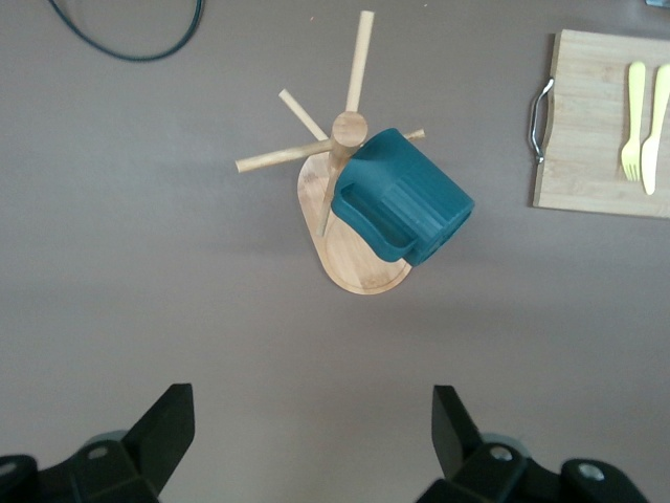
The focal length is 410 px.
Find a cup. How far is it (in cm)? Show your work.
Pixel: (392, 196)
Opposite edges: (361, 236), (434, 163)
Size in pixels = √((434 - 361)² + (236 - 163)²) = 103 px
True size ≈ 8.7 cm
Distance = focal length × true size / size in pixels = 410 × 8.7 / 103 = 34.6 cm
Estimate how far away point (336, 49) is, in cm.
54.7
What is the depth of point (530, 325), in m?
0.606
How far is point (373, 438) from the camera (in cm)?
61.4
